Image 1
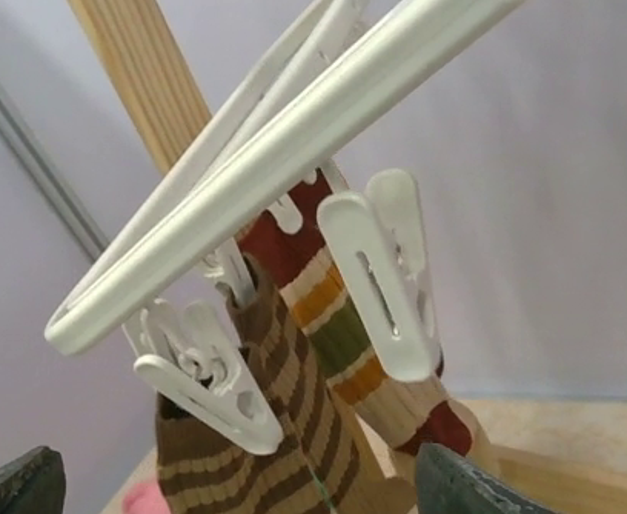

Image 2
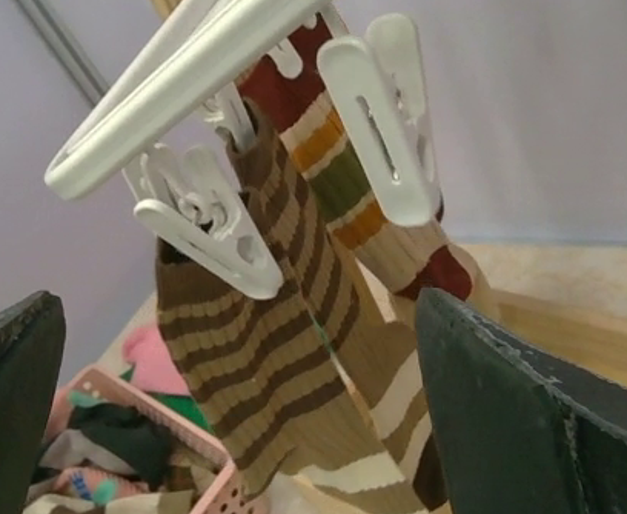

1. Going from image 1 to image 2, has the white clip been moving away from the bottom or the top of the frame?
the bottom
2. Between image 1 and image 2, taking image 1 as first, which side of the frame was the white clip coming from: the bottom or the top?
the bottom
